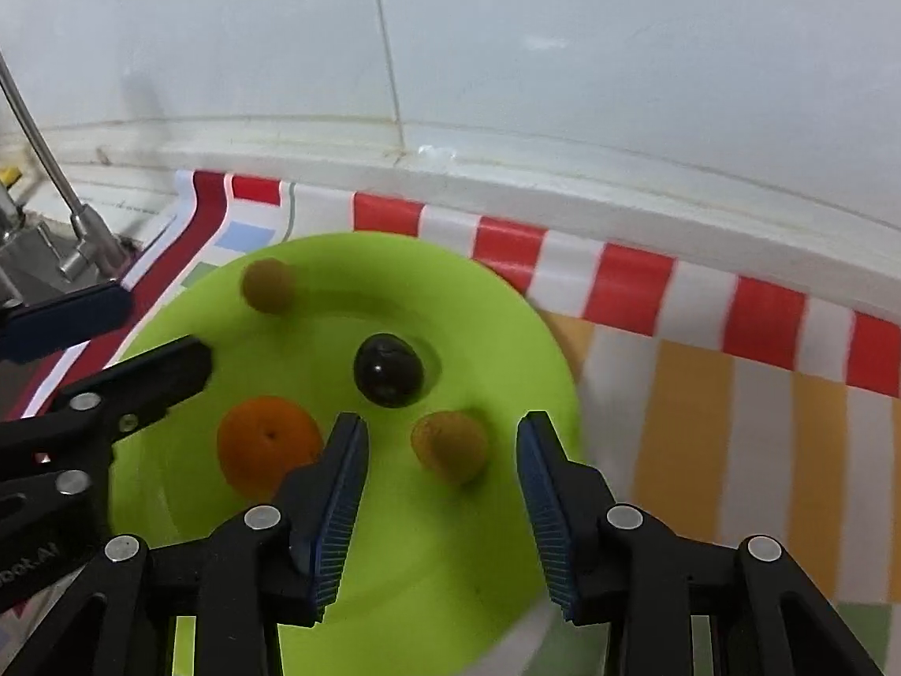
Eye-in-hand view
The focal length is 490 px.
From the viewpoint of the camera, is the lime green plate at (435, 580) to the right or left of the striped cloth at (829, 424)?
left

The striped cloth at (829, 424) doesn't move. Which way, right or left, does the dark round fruit at (388, 371) need to travel in the image to reach it?
right

Seen in the photo, is the lime green plate at (435, 580) positioned left or right of the orange at (266, 448)?
right

In terms of width, is the dark round fruit at (388, 371) smaller than 6.6 cm? Yes or no?
yes

